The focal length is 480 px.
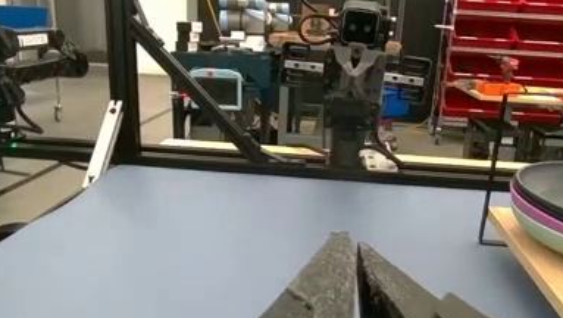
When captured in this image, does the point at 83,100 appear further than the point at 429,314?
Yes

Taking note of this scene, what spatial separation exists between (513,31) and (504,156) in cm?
165.7

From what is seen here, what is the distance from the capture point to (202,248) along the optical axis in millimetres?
513

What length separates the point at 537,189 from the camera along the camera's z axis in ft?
1.57

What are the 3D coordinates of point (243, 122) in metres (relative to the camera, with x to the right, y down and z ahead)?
(-0.227, -0.217, 2.905)

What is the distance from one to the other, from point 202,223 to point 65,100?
169.76 inches

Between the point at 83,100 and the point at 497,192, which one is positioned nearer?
the point at 497,192

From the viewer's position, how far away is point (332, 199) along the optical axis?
67.3 centimetres

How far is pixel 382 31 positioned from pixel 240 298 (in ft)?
1.20

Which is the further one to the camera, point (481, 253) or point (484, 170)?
point (484, 170)

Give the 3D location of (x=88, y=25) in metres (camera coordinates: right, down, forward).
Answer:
(-1.751, -1.213, 4.425)

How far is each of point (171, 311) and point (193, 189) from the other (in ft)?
0.99

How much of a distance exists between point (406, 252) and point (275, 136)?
8.183 ft

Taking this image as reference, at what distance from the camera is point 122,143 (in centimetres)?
77.2

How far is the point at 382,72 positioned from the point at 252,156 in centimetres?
27.4

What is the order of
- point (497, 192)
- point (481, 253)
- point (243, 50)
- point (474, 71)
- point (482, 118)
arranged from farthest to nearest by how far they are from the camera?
point (474, 71) > point (482, 118) > point (243, 50) > point (497, 192) > point (481, 253)

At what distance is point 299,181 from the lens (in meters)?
0.74

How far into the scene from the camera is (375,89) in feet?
1.87

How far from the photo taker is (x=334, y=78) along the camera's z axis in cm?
57.5

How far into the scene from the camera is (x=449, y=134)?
4229 millimetres

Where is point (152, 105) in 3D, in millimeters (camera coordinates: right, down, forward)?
(-1042, -434, 3912)

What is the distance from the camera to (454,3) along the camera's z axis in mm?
4138

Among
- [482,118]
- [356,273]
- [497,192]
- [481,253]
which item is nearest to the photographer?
[356,273]
